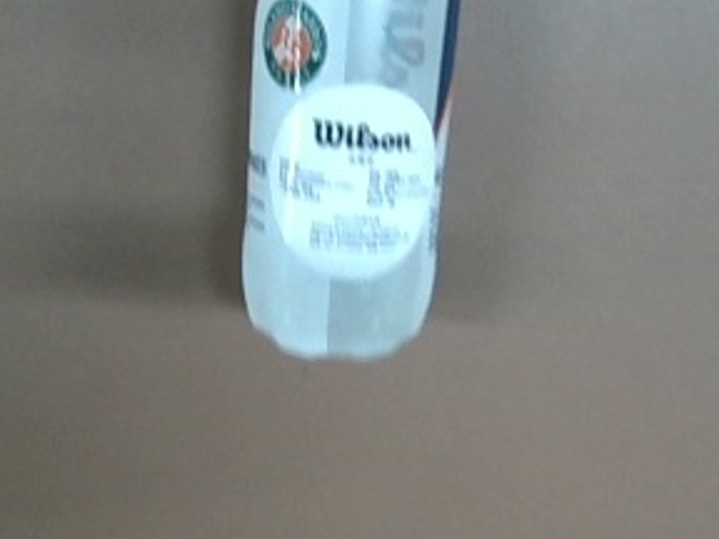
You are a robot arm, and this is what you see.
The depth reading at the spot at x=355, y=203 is 13 inches.
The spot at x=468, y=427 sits 18 inches from the camera.
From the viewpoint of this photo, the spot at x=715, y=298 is 17 inches away.
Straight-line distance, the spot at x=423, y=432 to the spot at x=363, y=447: 1 inch.
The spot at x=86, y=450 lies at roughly 18 inches from the camera.
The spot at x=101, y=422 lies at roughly 18 inches from the camera.
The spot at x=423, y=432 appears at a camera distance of 18 inches.
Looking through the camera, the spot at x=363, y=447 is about 18 inches away.
